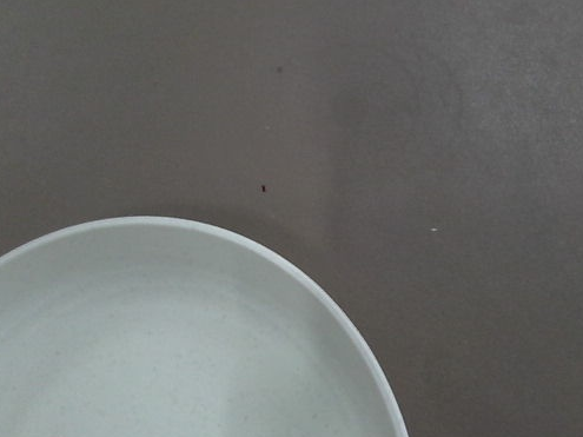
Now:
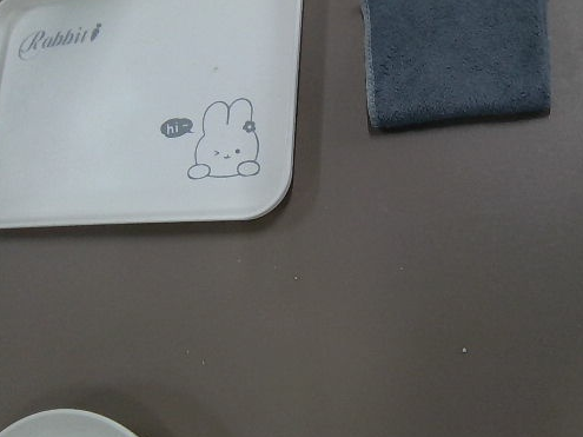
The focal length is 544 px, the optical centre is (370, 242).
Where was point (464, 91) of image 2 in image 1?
out of view
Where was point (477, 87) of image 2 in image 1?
out of view
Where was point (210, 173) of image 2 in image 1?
out of view
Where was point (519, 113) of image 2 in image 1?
out of view
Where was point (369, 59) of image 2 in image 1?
out of view
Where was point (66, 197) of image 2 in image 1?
out of view
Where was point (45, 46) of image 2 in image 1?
out of view
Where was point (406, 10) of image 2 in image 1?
out of view
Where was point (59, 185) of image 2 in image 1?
out of view
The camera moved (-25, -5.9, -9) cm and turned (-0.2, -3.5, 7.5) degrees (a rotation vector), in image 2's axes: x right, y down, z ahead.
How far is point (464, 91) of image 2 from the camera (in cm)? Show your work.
Match in image 1: out of view, so can't triangulate
Depth by eye ~ 36.4 cm
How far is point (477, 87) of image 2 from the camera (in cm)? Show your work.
Match in image 1: out of view, so can't triangulate
Depth by eye ~ 36.2 cm
